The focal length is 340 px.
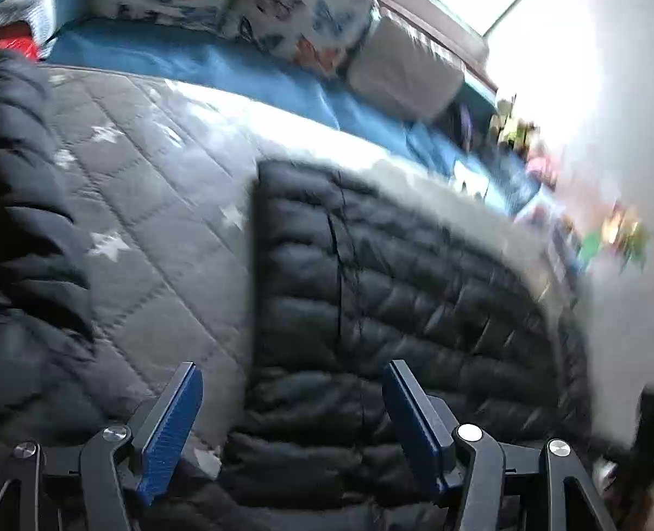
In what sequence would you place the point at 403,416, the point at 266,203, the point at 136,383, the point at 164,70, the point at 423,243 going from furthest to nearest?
the point at 164,70 > the point at 423,243 > the point at 266,203 > the point at 136,383 > the point at 403,416

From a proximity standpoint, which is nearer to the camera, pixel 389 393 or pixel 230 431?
pixel 389 393

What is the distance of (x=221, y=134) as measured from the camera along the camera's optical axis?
324mm

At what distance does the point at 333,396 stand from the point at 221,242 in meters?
0.15

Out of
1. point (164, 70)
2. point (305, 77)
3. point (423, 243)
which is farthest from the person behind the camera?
point (305, 77)

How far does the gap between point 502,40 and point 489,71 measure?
37.0cm

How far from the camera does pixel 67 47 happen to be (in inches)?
26.00

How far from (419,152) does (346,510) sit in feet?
4.79

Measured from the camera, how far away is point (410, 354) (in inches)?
9.69

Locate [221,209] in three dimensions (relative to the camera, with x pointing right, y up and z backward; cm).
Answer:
(-8.9, 4.9, -27.2)

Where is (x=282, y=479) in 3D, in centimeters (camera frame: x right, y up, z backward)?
(-2.1, -11.3, -14.9)

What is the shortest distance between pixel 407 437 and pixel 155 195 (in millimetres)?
251

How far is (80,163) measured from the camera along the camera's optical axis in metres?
0.21

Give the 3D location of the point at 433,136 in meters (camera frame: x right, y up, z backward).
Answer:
(0.579, 0.684, -1.627)

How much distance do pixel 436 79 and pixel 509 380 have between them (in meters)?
1.72

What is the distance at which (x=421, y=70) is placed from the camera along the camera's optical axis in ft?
4.89

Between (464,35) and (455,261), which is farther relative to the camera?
(464,35)

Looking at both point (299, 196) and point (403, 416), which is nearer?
point (403, 416)

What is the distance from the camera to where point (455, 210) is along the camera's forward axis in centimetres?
49.0

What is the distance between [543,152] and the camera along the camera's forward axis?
1765 millimetres

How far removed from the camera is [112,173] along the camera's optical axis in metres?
0.23

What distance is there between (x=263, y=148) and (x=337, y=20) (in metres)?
1.33

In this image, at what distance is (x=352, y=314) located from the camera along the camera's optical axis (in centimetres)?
23.4
